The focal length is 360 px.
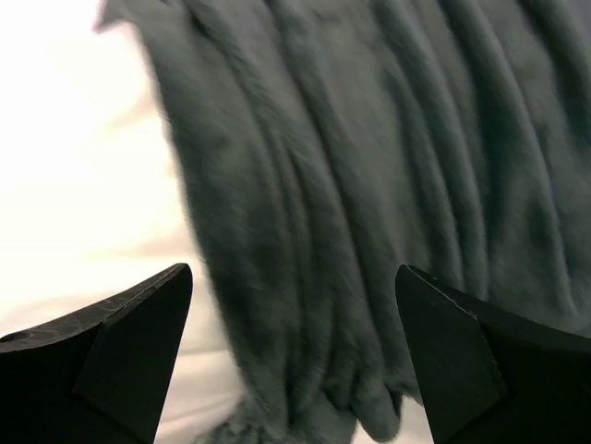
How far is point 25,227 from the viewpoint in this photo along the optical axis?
0.210 metres

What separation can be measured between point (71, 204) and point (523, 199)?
0.257m

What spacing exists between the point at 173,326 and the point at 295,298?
77mm

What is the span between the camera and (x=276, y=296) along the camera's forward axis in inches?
7.58

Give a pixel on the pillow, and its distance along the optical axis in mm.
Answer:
(83, 166), 212 mm

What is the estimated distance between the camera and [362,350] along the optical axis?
0.634 ft

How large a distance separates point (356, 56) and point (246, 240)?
4.62 inches

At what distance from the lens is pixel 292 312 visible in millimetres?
194

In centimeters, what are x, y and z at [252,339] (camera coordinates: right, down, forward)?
(-2.1, 6.1, 19.4)

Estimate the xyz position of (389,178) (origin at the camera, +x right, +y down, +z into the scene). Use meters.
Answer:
(0.052, -0.024, 0.194)

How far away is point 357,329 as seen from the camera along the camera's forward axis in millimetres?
192

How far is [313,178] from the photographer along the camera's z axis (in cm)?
18.6

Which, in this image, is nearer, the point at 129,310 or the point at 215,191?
the point at 129,310

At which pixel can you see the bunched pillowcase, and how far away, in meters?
(369, 203), 0.189 meters

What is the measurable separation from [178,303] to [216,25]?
143 millimetres

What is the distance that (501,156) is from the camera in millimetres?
207

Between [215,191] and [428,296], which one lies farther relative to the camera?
[215,191]

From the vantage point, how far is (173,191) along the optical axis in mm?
210
